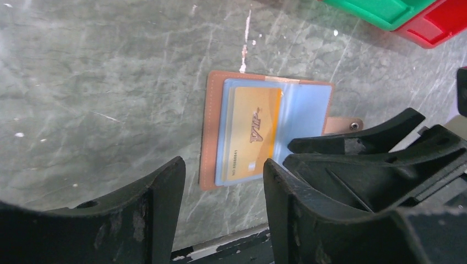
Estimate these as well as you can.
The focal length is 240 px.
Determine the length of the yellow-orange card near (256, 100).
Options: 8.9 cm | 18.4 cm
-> 8.9 cm
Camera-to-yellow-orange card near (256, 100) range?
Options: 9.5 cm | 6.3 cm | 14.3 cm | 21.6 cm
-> 21.6 cm
